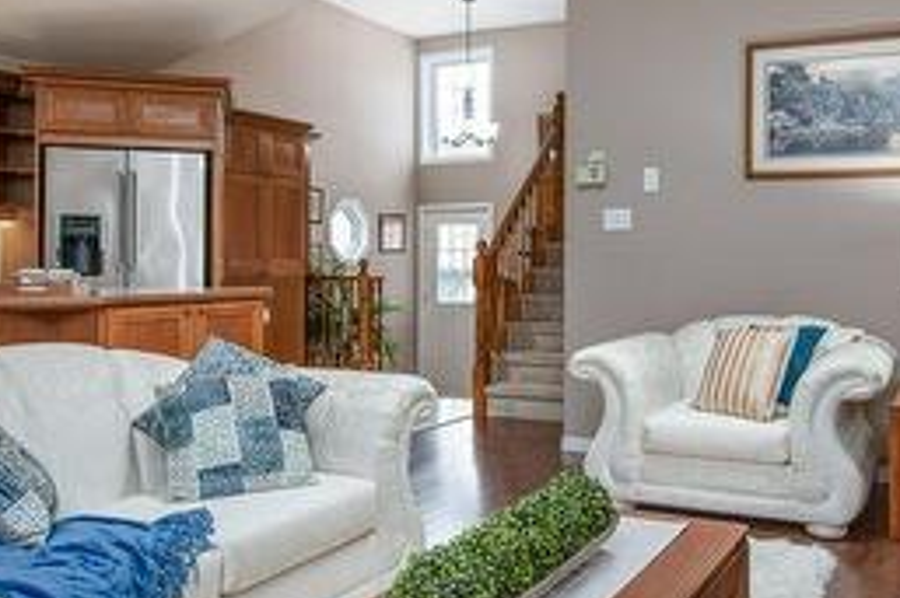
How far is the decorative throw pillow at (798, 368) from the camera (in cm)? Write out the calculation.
Endpoints: (823, 323), (779, 407)
Real span: about 41.3 cm
Span in pixels = sqrt((823 - 779)^2 + (407 - 323)^2) = 95 px
Focal length: about 900 px
Depth = focal length * real span / span in pixels = 900 * 41.3 / 95 = 391.3 cm
